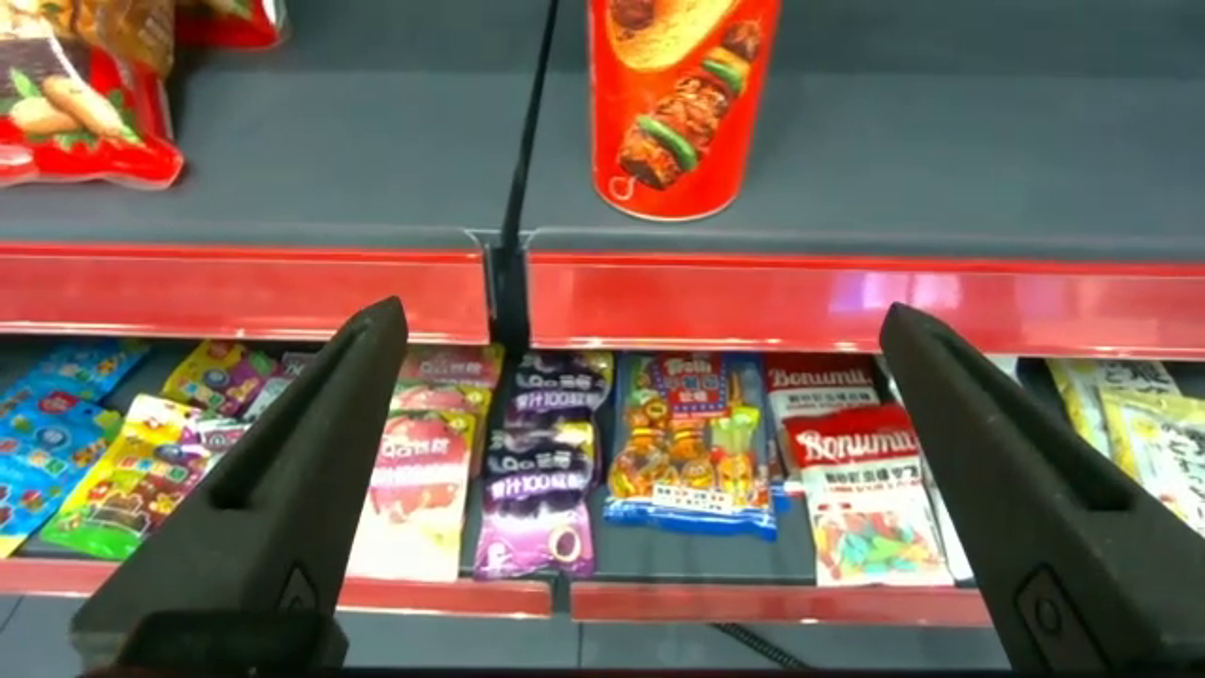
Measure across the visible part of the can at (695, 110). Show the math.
Real size ≈ 6.2 cm
Endpoints: (592, 110), (757, 110)
Size in pixels = 757 - 592 = 165 px
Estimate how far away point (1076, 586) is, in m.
0.073
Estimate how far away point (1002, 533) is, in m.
0.088
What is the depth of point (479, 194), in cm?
26.6
